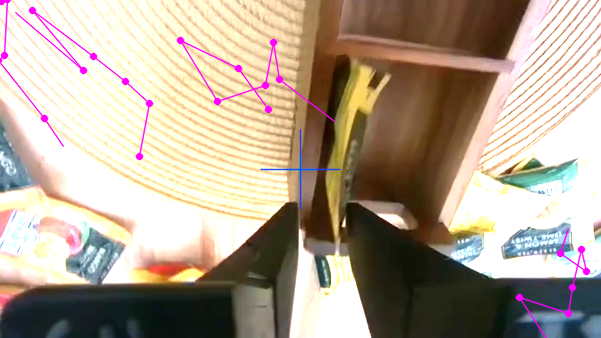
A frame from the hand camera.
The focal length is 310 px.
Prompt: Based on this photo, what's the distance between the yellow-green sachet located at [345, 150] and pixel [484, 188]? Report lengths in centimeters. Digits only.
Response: 12.6

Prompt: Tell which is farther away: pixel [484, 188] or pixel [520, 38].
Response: pixel [484, 188]

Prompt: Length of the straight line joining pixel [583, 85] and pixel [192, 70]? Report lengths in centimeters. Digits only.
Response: 21.4

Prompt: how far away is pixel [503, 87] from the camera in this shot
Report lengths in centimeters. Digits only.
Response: 11.7

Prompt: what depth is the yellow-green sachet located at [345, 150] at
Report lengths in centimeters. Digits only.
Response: 10.9

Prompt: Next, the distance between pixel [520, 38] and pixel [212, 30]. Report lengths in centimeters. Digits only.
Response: 12.7

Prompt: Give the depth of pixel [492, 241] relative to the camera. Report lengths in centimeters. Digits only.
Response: 21.3

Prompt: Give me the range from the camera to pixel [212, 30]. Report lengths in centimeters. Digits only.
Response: 14.4

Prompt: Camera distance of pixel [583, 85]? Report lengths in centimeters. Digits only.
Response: 17.0

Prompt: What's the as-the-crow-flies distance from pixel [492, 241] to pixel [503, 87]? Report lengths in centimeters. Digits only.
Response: 13.9

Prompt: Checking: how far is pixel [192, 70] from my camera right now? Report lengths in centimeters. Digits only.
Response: 15.2

